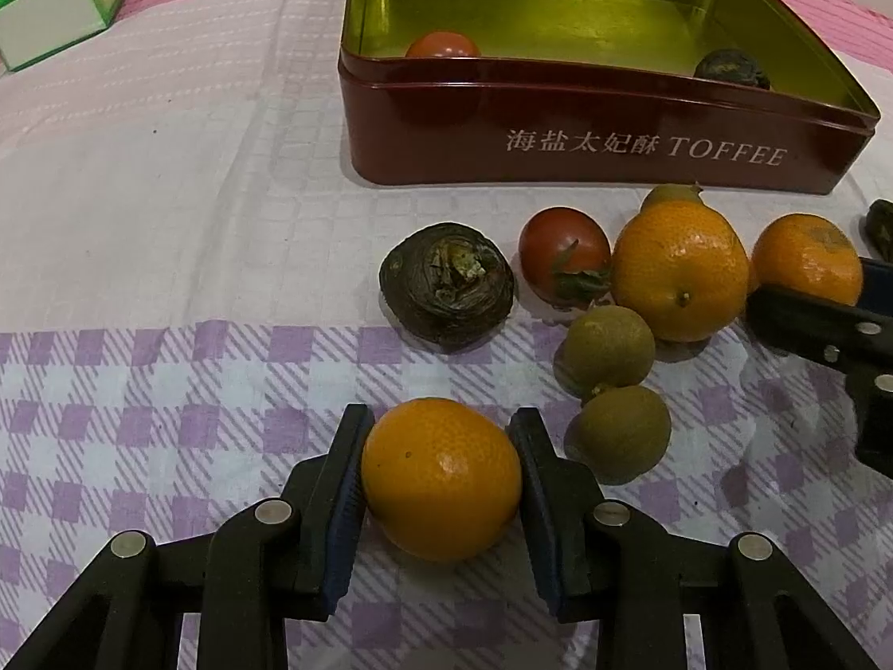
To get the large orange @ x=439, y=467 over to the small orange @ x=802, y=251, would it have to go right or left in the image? Right
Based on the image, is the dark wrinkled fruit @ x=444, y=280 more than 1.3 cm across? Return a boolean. True
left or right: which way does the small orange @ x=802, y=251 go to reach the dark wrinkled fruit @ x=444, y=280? Left
